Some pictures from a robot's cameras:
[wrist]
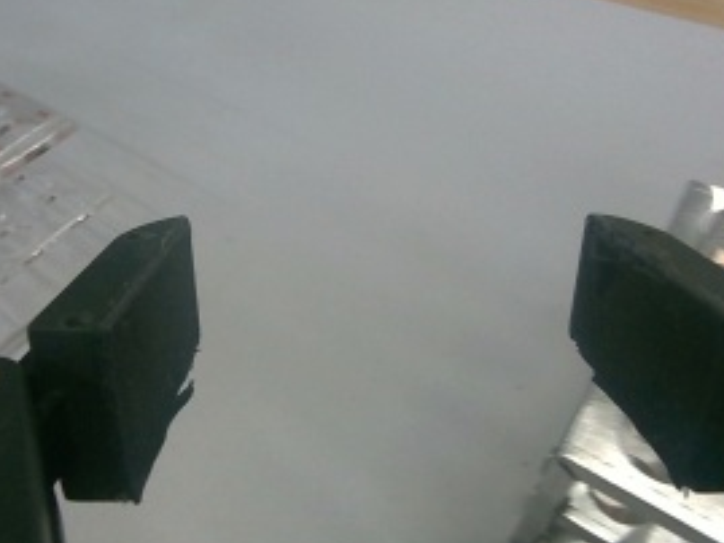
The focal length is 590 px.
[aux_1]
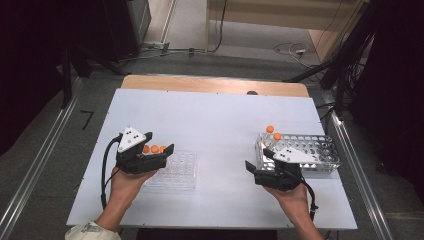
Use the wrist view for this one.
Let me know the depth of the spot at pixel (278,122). 12.6 inches
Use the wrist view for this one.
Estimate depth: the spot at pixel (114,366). 2.7 inches
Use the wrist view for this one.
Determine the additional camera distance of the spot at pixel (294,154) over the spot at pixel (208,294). 2.1 inches
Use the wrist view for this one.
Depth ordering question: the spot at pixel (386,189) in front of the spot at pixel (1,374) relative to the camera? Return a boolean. false
